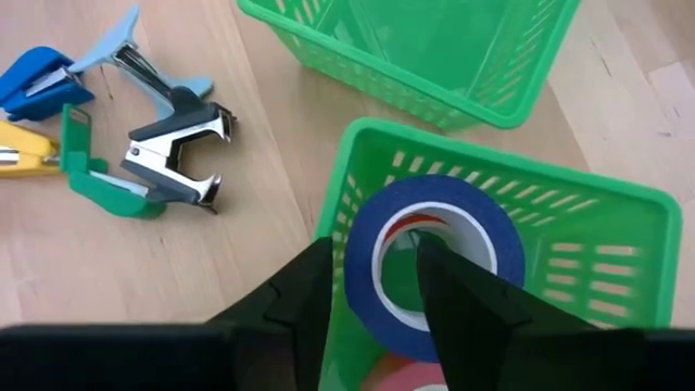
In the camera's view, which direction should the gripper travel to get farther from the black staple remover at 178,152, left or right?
Right.
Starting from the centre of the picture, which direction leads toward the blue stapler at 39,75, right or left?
Left.
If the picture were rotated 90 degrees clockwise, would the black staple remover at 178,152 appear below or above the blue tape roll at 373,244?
Above.
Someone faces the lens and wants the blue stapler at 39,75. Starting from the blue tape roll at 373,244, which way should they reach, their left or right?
Right.
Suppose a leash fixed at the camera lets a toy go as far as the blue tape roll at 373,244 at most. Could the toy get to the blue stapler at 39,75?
No.
